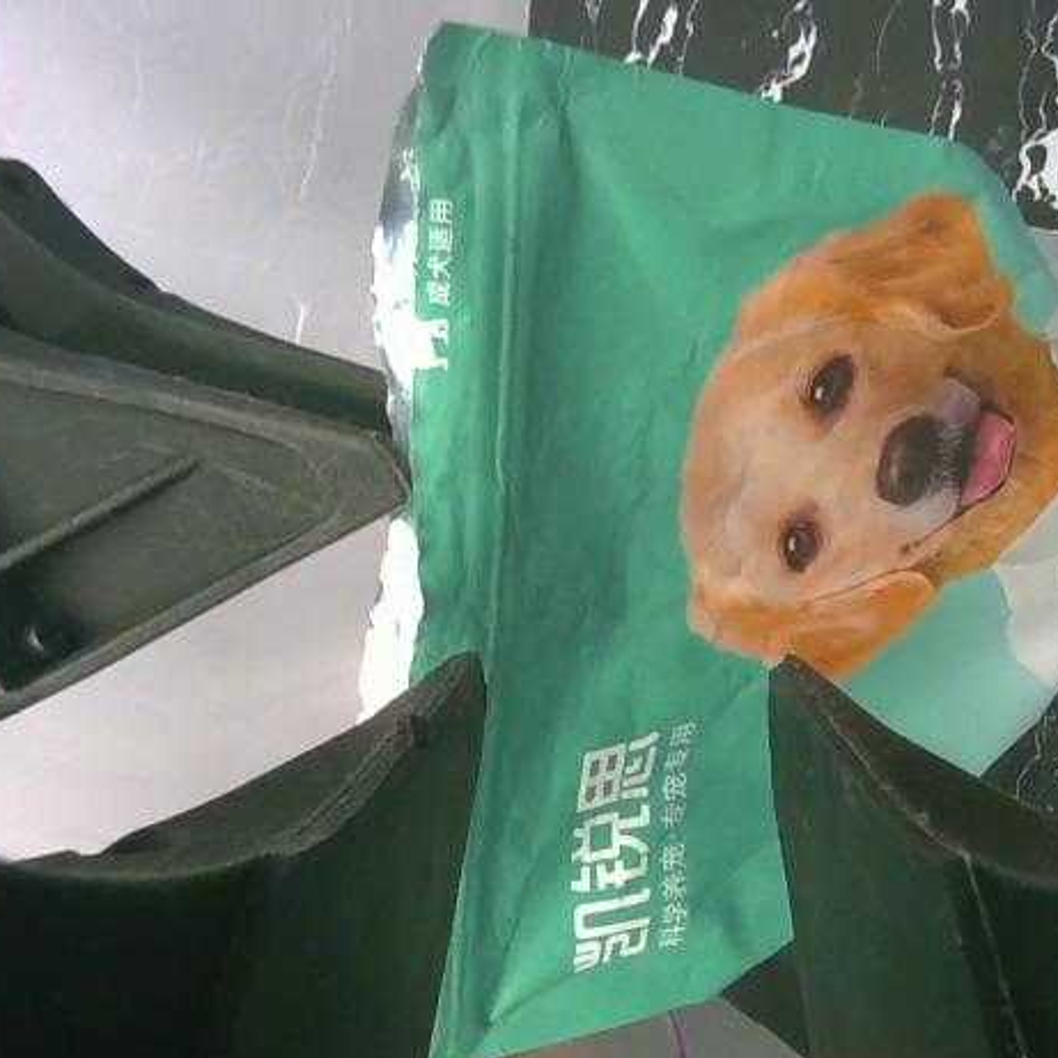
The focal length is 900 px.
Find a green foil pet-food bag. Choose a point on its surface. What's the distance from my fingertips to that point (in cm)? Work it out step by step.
Where the fingertips would meet: pixel (623, 679), depth ~ 14.9 cm
Green foil pet-food bag: pixel (756, 391), depth ~ 19.0 cm
Ahead = object depth - fingertip depth = 19.0 - 14.9 = 4.1 cm
Right of the fingertips ~ 2.8 cm
Down from the fingertips ~ -5.5 cm
Straight-line distance = sqrt(ahead**2 + right**2 + down**2) = sqrt(4.1**2 + 2.8**2 + (-5.5)**2) = 7.4 cm
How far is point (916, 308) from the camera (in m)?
0.200
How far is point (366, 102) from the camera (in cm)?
62.9
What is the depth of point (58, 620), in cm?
16.5
